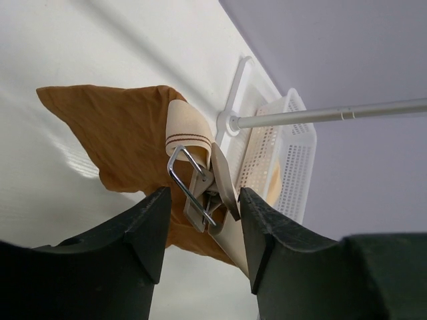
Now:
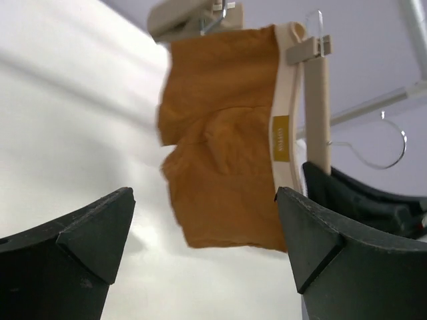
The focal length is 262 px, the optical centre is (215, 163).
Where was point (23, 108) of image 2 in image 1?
out of view
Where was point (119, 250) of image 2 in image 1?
on the gripper
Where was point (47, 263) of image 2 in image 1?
on the gripper
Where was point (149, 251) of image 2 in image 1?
hidden
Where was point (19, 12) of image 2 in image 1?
out of view
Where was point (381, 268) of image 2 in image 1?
on the gripper
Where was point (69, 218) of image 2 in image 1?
on the gripper
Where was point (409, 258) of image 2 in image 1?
on the gripper
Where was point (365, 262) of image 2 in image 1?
on the gripper
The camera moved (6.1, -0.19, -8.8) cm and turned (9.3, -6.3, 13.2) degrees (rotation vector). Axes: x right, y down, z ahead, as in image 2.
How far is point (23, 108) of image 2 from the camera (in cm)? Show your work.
Match in image 1: out of view, so can't triangulate
Estimated depth ≈ 38.8 cm
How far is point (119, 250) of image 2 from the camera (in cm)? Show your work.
Match in image 1: it moves with the camera, so can't triangulate
Estimated depth ≈ 13.0 cm
